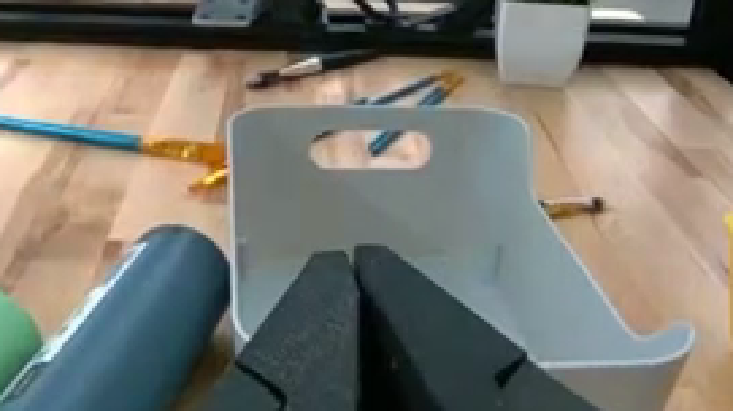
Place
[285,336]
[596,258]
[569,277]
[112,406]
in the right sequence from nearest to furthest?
[285,336] < [112,406] < [569,277] < [596,258]

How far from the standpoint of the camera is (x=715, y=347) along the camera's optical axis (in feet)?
1.367

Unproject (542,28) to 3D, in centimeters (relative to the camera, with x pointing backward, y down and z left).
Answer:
(-66.3, -13.3, -12.9)

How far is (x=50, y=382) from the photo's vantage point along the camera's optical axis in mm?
265

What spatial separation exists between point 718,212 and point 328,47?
33.1 cm

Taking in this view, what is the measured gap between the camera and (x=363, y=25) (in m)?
0.757

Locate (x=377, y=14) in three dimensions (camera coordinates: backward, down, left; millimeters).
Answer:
(-749, -164, -8)

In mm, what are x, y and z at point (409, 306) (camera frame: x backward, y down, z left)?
(-88, 10, -4)

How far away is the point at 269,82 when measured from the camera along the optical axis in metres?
0.656

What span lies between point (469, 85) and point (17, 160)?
1.119 ft

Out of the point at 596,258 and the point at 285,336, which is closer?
the point at 285,336

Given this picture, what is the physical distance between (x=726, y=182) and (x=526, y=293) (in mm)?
239

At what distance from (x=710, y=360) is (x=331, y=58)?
380 millimetres

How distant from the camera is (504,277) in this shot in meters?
0.424

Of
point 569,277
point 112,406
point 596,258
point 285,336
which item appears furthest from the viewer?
point 596,258

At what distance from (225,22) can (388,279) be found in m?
0.653

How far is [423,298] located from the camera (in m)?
0.090

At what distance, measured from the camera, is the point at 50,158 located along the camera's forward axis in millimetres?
519

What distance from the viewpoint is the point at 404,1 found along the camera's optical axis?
81.1 cm

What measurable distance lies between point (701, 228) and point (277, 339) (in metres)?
0.477

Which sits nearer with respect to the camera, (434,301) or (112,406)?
(434,301)

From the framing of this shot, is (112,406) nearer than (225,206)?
Yes

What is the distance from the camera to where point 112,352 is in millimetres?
280
